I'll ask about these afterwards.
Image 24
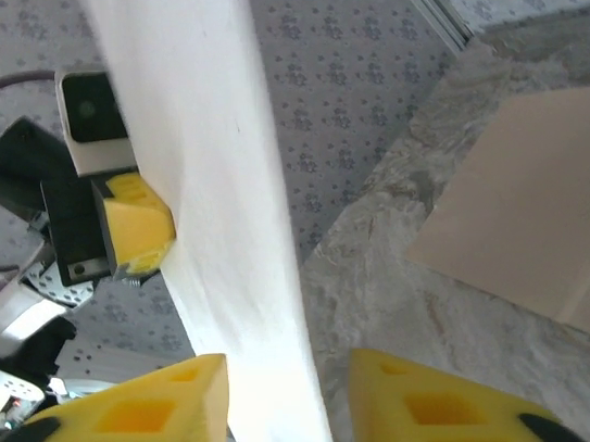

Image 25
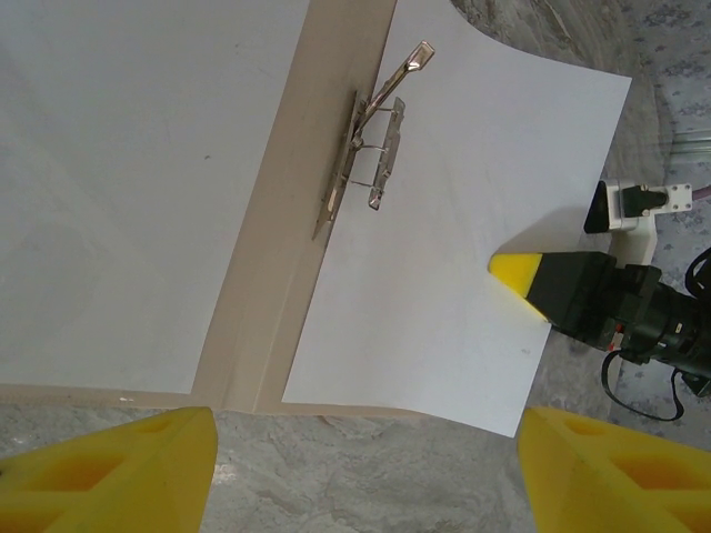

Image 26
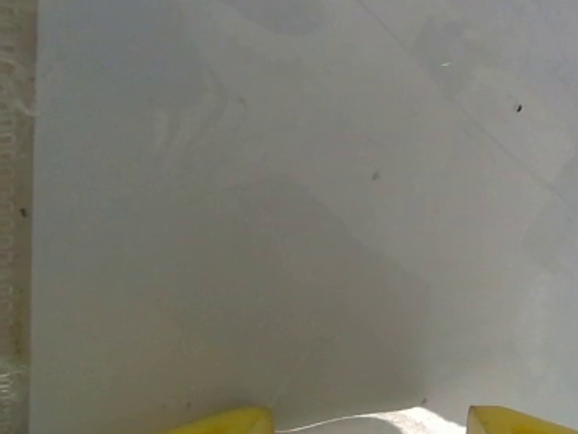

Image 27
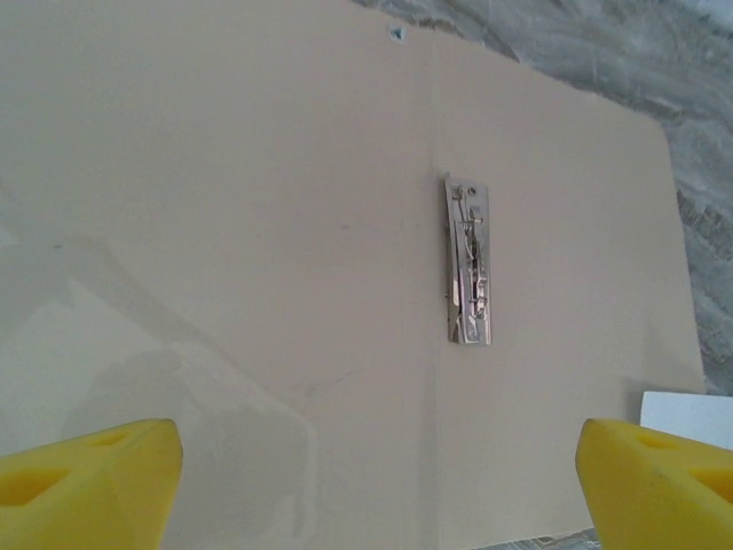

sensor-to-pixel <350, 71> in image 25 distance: 27 cm.
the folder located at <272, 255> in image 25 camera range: 25 cm.
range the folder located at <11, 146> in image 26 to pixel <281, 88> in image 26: 3 cm.
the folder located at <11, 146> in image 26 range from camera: 8 cm.
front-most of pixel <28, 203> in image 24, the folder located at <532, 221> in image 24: Pixel <28, 203> in image 24.
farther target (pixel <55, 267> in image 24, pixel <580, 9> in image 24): Pixel <580, 9> in image 24.
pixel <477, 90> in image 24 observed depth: 74 cm.
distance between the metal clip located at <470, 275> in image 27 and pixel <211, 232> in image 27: 14 cm.
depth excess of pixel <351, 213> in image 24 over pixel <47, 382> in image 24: 31 cm.
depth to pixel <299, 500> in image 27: 20 cm.
